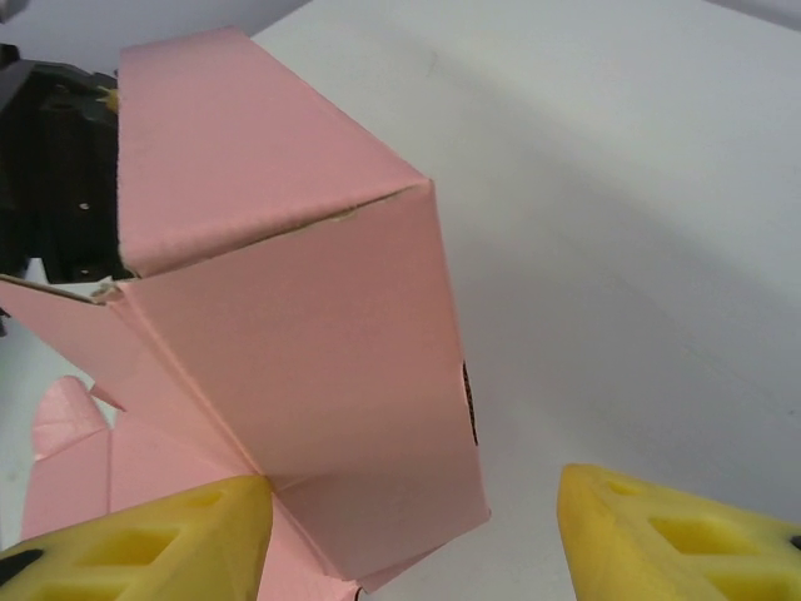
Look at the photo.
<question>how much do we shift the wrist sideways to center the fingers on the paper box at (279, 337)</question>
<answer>Left 19 mm.</answer>
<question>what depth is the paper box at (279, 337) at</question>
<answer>73 mm.</answer>
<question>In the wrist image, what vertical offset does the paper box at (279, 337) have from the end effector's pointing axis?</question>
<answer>Up 36 mm.</answer>
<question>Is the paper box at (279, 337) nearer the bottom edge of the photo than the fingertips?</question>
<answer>No.</answer>
